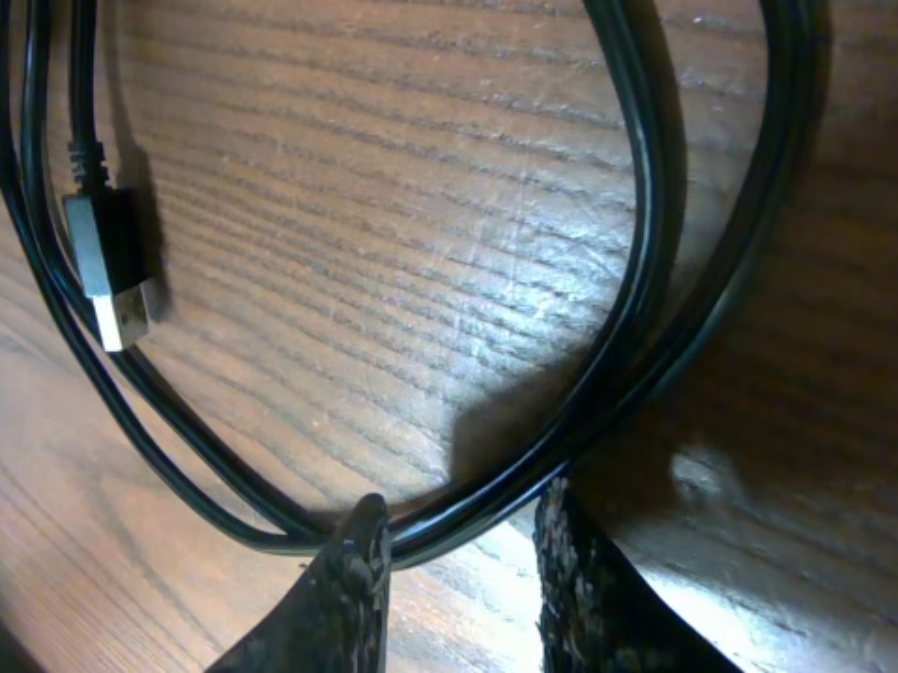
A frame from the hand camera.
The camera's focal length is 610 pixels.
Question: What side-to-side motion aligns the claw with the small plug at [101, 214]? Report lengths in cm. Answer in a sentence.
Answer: Compared with the fingertips, the small plug at [101, 214] sits off to the side by 7.2 cm left.

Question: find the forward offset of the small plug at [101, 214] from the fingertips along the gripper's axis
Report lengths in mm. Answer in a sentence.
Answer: The forward offset of the small plug at [101, 214] from the gripper's fingertips along the gripper's axis is 50 mm.

